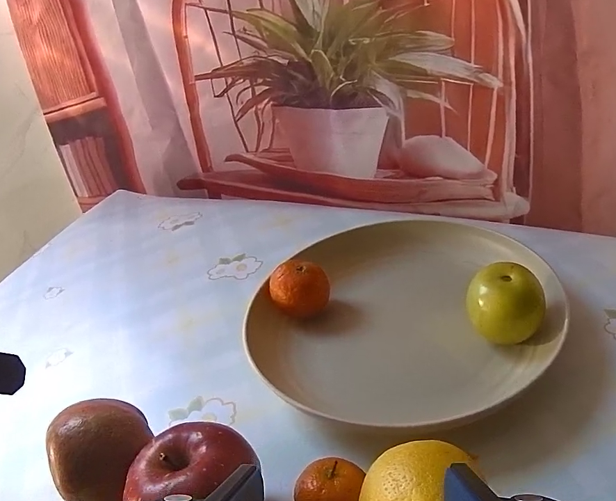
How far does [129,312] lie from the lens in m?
0.41

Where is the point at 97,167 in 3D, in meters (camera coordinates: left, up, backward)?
(0.335, 0.144, -0.785)

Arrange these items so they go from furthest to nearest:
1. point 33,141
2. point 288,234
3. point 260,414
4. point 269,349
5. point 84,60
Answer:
1. point 33,141
2. point 84,60
3. point 288,234
4. point 269,349
5. point 260,414

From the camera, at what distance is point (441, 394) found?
0.868 ft

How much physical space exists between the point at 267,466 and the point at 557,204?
0.42 metres

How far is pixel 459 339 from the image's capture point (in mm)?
300

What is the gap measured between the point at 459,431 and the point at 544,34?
0.37 meters

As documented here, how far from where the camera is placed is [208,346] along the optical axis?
0.35m

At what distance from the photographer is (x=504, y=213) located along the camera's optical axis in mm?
534

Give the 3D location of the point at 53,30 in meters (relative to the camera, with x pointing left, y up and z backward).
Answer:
(0.375, 0.343, -0.662)

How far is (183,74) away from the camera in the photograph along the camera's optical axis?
2.063 ft

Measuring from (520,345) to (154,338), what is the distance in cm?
25.3

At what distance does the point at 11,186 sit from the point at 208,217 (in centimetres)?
70.1

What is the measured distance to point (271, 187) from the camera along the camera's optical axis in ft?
2.21

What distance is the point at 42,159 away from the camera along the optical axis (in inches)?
38.97

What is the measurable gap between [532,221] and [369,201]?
0.18 meters

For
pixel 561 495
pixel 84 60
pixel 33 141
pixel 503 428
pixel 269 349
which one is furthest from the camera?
pixel 33 141

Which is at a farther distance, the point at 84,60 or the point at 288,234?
the point at 84,60

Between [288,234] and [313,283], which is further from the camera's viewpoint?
[288,234]

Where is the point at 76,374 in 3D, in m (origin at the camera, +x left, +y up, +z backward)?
(0.174, -0.084, -0.354)

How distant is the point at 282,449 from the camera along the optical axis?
10.31 inches

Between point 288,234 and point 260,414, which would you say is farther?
point 288,234

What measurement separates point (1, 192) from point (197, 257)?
766mm
